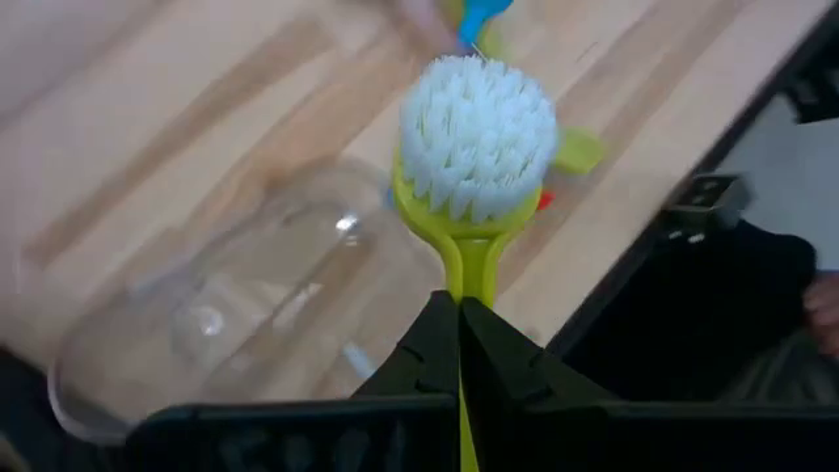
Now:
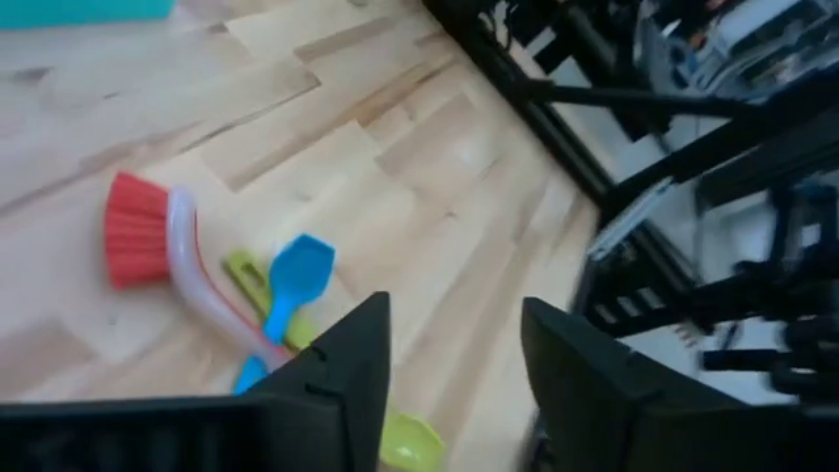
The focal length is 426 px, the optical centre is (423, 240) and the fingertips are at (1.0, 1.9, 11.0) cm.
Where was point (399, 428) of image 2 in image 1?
[569, 140]
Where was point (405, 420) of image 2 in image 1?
[576, 134]
